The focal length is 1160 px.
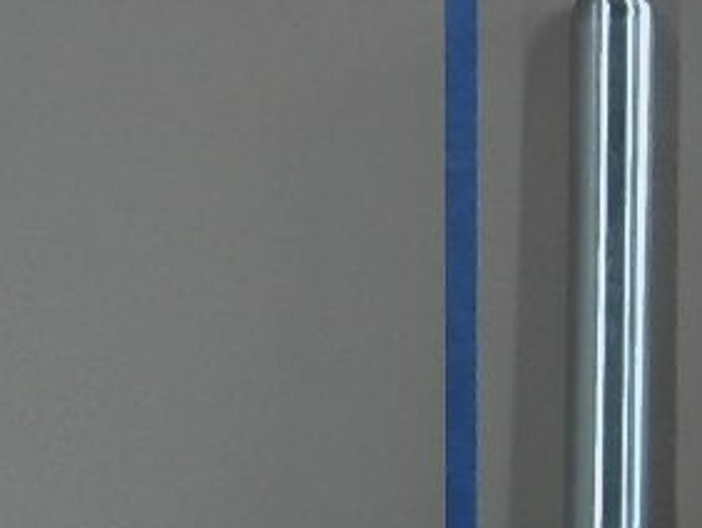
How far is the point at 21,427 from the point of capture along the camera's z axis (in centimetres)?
36.1

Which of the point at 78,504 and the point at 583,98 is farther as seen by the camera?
the point at 78,504

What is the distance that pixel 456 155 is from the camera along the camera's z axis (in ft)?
1.154

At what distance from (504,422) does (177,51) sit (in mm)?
152

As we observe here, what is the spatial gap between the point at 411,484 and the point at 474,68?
0.130 metres

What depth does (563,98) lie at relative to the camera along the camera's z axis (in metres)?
0.350

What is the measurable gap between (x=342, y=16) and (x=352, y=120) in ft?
0.104

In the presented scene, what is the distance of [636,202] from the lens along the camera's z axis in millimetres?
339

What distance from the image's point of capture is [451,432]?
14.28 inches

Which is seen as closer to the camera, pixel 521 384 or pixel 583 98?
pixel 583 98

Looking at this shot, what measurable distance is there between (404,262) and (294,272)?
0.111ft

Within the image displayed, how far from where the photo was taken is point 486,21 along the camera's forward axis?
0.346 m

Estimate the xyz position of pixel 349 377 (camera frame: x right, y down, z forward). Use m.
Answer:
(0.000, 0.035, 0.360)

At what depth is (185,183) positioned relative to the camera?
0.352 meters

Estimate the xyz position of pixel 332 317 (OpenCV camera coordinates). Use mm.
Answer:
(-6, 16, 358)

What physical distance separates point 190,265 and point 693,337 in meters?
0.157

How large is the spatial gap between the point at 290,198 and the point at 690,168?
0.123 meters

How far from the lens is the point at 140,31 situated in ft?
1.134

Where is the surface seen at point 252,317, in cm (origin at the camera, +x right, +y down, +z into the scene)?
(-3.0, 1.6, 35.7)

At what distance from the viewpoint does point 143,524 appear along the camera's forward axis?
365 millimetres
